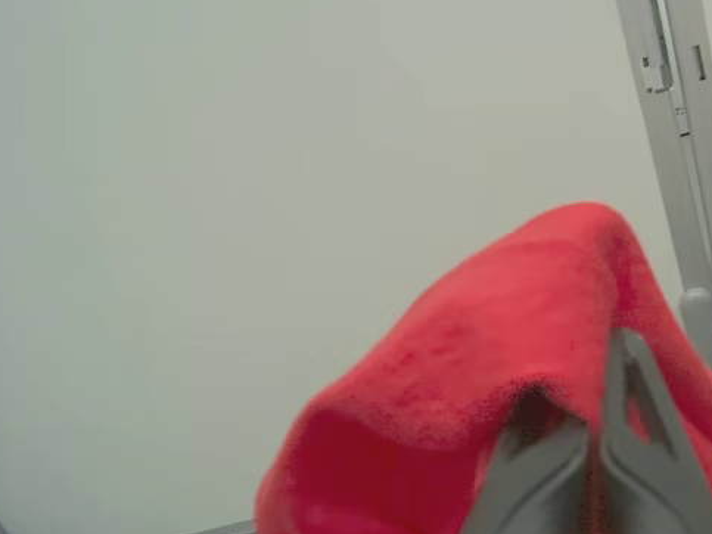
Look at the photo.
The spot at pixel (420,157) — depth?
Depth: 78.1cm.
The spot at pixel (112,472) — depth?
Depth: 101.8cm.
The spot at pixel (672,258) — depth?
Depth: 73.7cm.
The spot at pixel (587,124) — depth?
Depth: 72.6cm.
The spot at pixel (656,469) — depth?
Depth: 7.1cm.
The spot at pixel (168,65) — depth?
Depth: 81.0cm.
